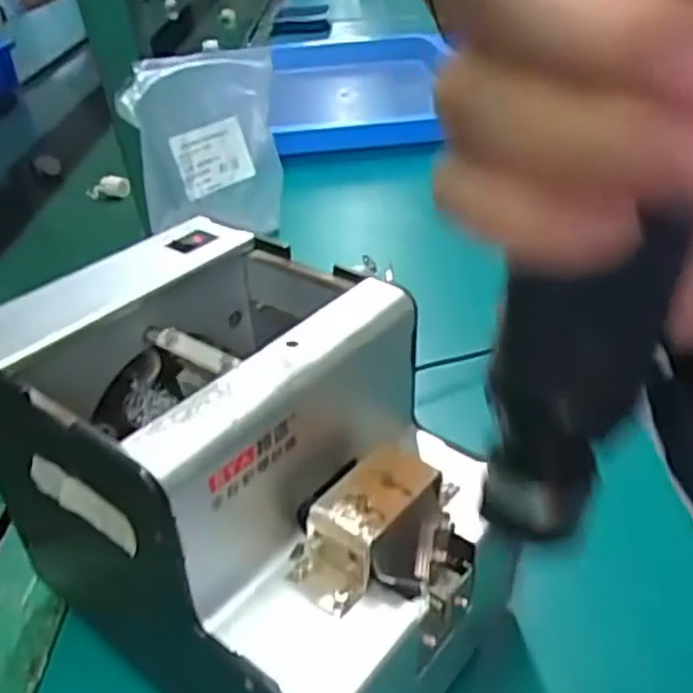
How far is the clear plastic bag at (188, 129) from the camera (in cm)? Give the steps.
Endpoints: (255, 47), (256, 234)
True span ≈ 15.9 cm
Span in the image = √((256 - 255)² + (234 - 47)²) = 187 px
Focal length ≈ 720 px
Depth = focal length · true span / span in the image = 720 · 15.9 / 187 = 61.2 cm
